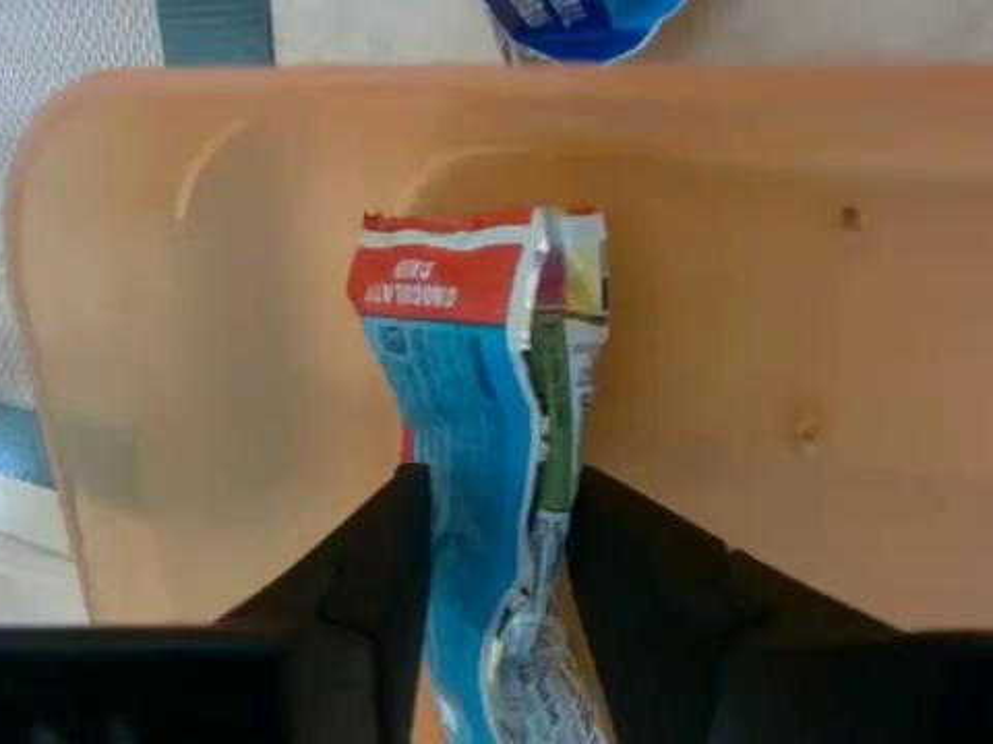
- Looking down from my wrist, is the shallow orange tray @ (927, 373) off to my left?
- no
